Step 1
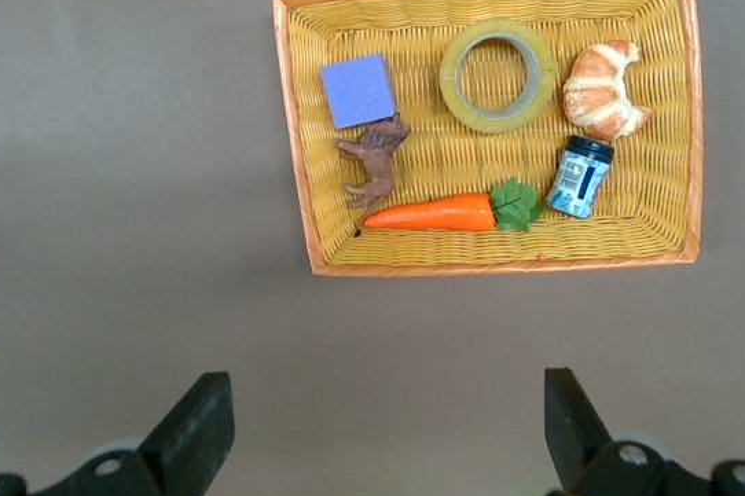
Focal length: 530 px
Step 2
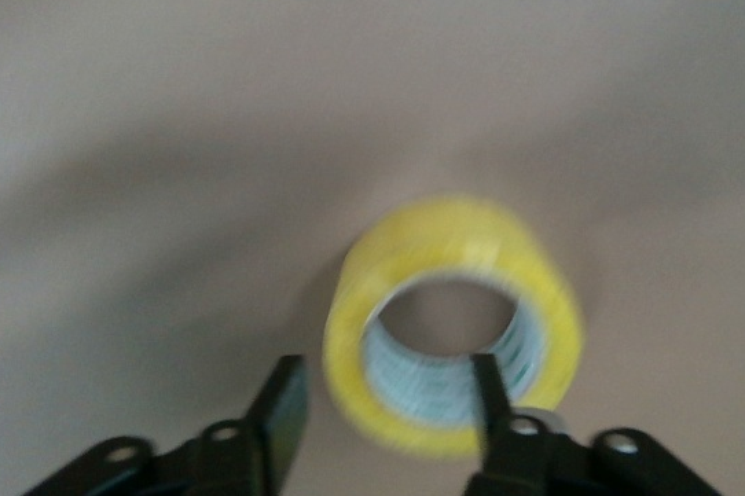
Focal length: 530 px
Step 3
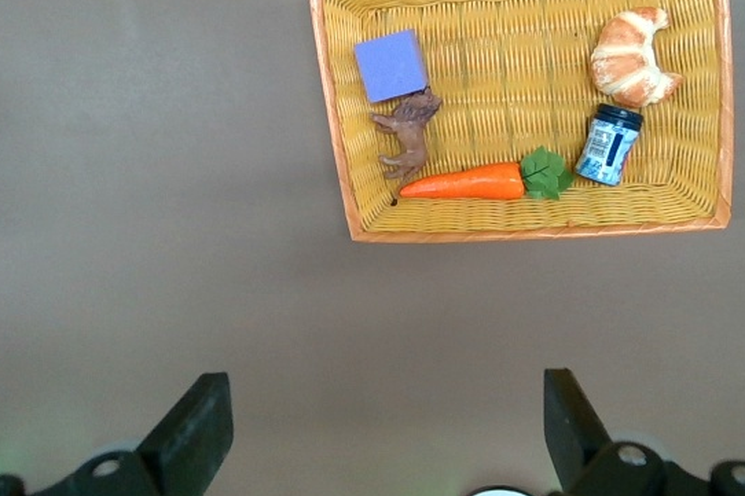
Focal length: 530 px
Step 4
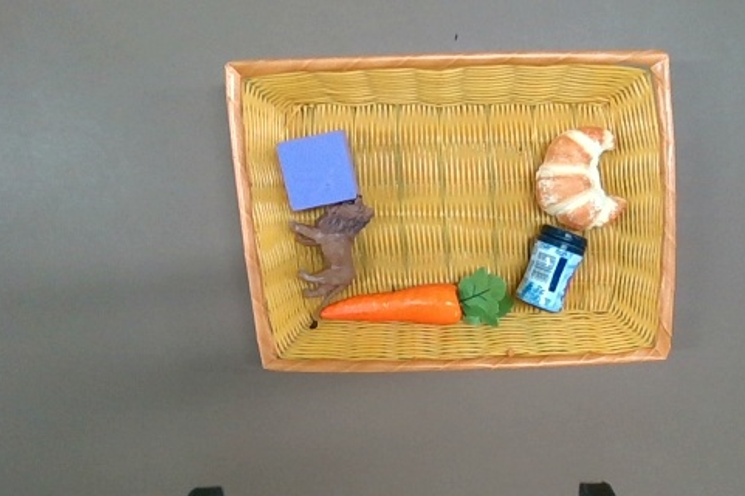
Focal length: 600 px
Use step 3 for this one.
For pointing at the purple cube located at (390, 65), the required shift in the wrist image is up.
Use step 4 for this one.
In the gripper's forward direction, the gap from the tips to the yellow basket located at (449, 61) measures 0.381 metres.
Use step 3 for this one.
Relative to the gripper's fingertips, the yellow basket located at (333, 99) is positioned 0.080 metres to the left, 0.102 metres up and 0.404 metres forward.
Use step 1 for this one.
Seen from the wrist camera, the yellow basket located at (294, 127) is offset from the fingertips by 0.112 metres to the left.
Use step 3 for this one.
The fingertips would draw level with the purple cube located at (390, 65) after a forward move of 0.391 metres.
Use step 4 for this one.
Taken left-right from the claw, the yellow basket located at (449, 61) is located 0.019 metres to the right.
